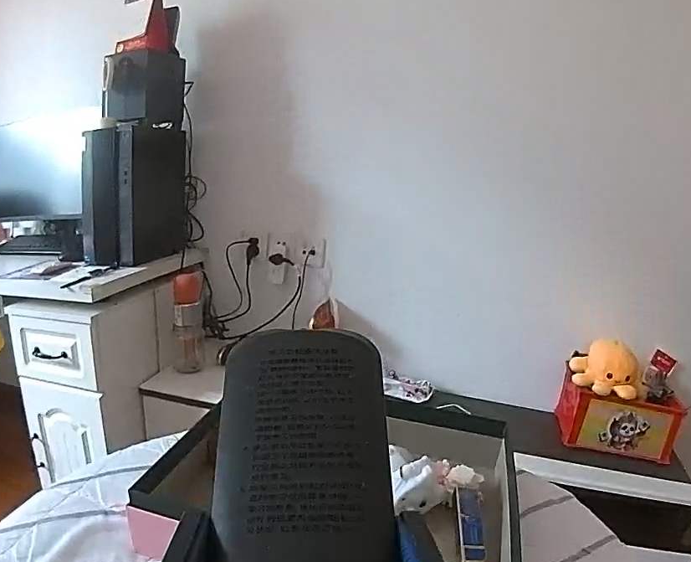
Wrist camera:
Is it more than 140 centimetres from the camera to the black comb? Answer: I'd need a view that shows the black comb, and this one doesn't.
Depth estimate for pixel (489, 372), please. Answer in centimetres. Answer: 138.4 centimetres.
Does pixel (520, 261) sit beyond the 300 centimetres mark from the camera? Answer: No.
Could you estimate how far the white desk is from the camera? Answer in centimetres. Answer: 103.9 centimetres.
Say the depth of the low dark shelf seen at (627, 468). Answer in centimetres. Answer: 107.2 centimetres.
